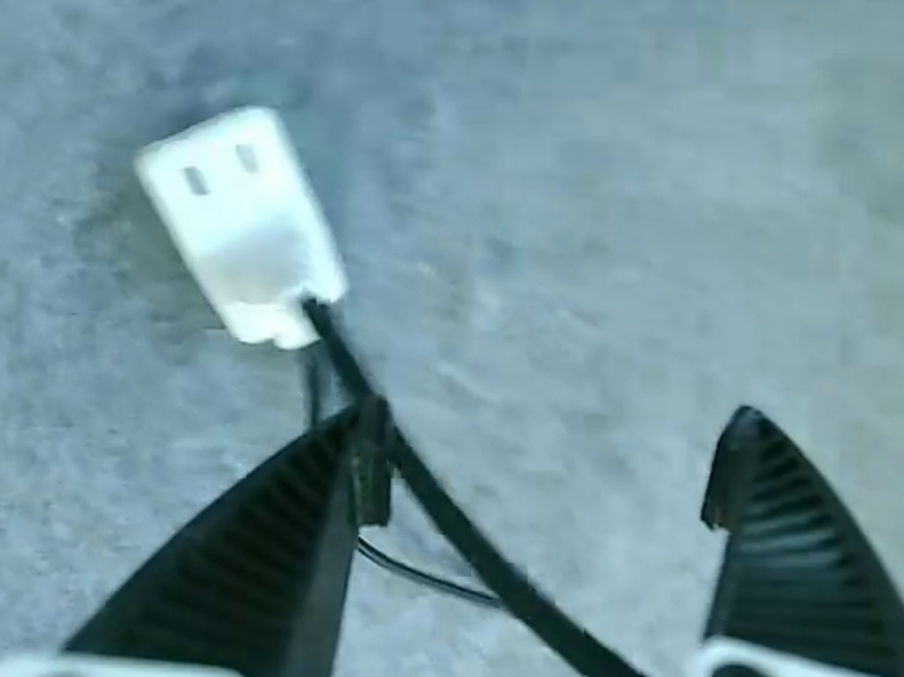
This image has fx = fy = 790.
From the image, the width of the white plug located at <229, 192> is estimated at 3.3cm.
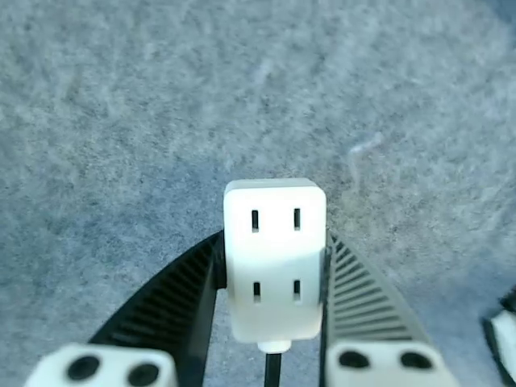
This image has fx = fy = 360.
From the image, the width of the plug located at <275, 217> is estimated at 3.1cm.
